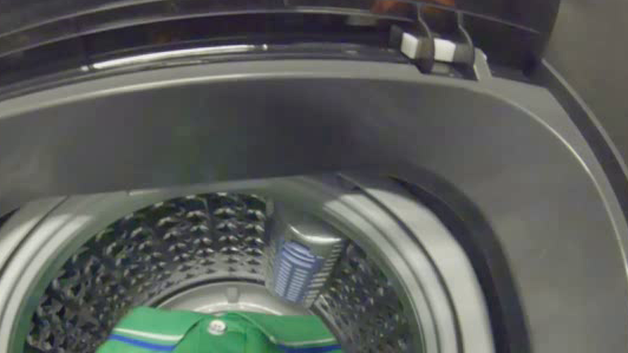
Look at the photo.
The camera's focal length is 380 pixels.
Could you tell me how far apart the spot at pixel <366, 70> and the spot at pixel <53, 65> really are?

About 5.0 inches, straight-line.

Under 3 inches from the camera, the spot at pixel <366, 70>? (yes/no)

No.

What's the distance between the spot at pixel <13, 80> and the spot at pixel <306, 70>?

The distance is about 4.9 inches.

What's the camera depth reading for the spot at pixel <306, 70>?

That's 5.3 inches.

What's the depth to the spot at pixel <41, 32>?

It's about 4.6 inches away.

Guess how far the spot at pixel <13, 80> is from the lens.

Close to 4.9 inches.

